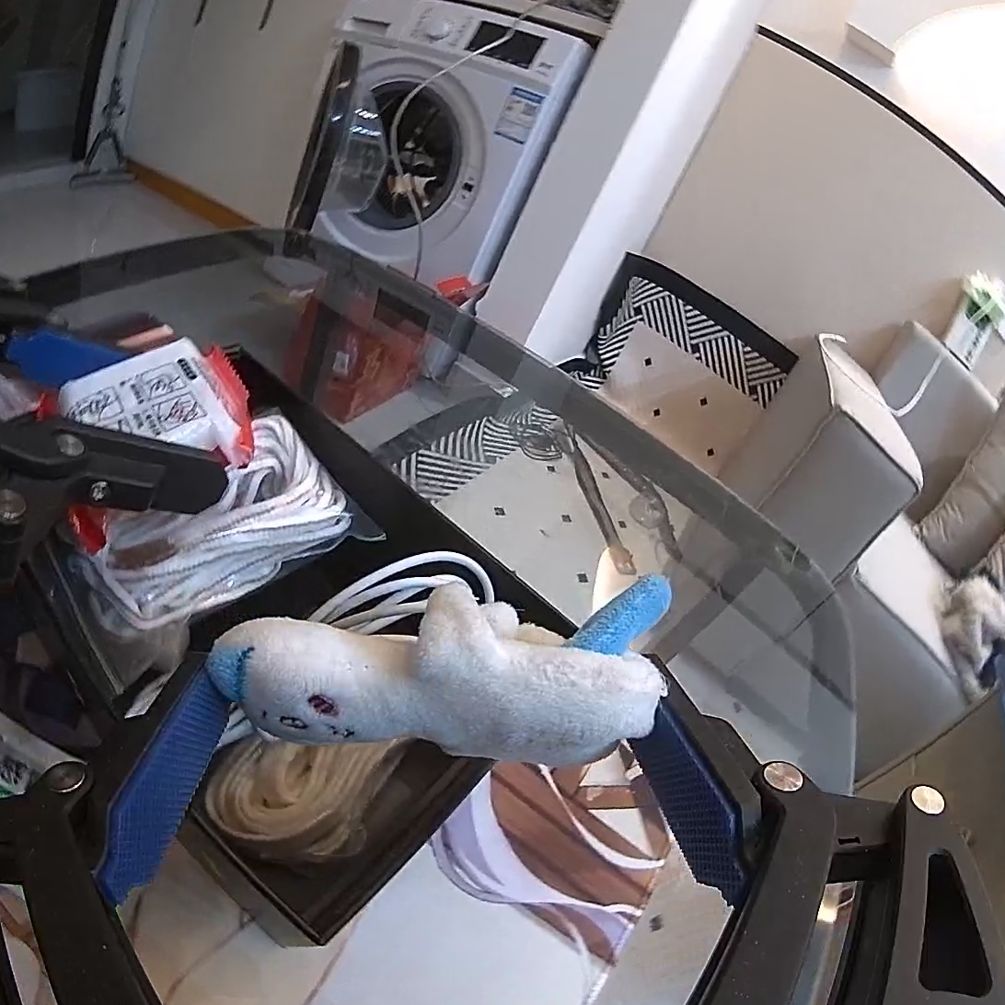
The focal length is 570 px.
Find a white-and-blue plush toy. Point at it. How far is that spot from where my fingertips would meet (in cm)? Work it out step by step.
Where the fingertips would meet: at (430, 671), depth ~ 12.9 cm
White-and-blue plush toy: at (488, 685), depth ~ 9.1 cm
Forward = object depth - fingertip depth = 9.1 - 12.9 = -3.8 cm
Right of the fingertips ~ 0.9 cm
Down from the fingertips ~ -0.8 cm
Straight-line distance = sqrt(forward**2 + right**2 + down**2) = sqrt((-3.8)**2 + 0.9**2 + (-0.8)**2) = 4.0 cm
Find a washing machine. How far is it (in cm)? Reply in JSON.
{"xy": [478, 132], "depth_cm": 91.9}
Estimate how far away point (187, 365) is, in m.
0.16
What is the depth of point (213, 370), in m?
0.16
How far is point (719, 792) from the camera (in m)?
0.07
